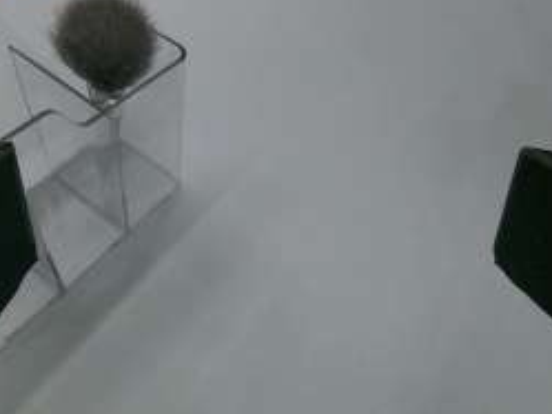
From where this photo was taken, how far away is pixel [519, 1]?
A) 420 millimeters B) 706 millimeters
A
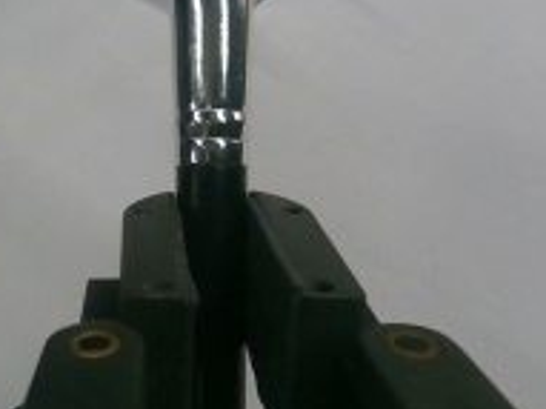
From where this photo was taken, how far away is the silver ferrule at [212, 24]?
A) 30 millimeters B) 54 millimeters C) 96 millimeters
C
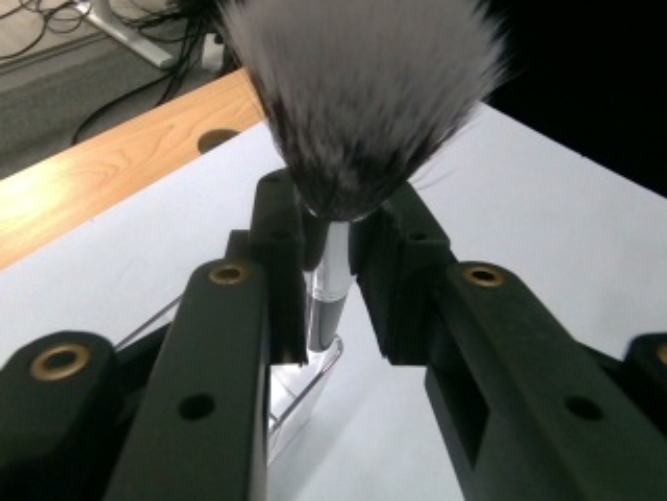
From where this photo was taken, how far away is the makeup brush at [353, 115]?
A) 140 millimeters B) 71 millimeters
B
